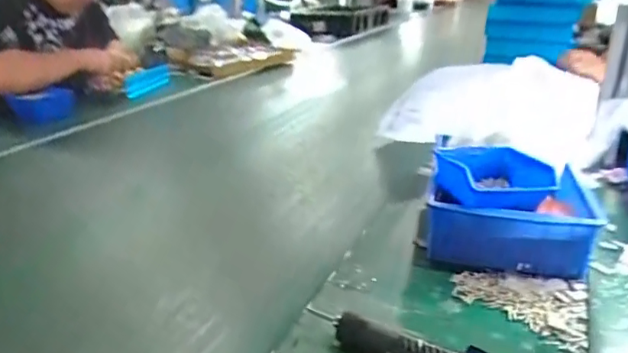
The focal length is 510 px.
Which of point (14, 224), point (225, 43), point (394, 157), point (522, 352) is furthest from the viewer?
point (225, 43)

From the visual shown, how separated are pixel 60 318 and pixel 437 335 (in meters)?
1.150

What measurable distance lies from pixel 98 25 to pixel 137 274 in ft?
2.336

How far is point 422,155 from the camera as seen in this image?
1115mm

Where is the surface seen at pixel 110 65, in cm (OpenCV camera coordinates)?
(-53.1, -29.0, 134.2)

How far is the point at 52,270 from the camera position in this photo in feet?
4.416

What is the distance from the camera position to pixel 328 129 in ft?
4.174

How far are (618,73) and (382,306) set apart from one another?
571mm

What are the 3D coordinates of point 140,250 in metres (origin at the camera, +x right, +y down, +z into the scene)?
(-0.502, 0.216, 1.491)

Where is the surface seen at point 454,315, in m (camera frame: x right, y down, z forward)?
(0.151, 0.150, 0.552)

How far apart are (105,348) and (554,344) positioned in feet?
4.197

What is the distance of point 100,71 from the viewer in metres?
1.329

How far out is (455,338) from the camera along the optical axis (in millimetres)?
532

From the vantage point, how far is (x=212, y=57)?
5.076 ft

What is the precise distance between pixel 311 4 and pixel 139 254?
4.453 feet

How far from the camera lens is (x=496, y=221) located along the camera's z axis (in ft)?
1.950

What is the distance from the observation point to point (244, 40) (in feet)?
5.527

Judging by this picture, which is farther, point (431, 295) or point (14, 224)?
point (14, 224)

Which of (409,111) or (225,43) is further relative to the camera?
(225,43)

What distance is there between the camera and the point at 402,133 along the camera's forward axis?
108.6 cm

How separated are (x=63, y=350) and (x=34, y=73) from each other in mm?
715

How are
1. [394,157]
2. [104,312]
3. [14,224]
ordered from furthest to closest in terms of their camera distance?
1. [104,312]
2. [14,224]
3. [394,157]

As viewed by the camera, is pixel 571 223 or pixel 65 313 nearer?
pixel 571 223
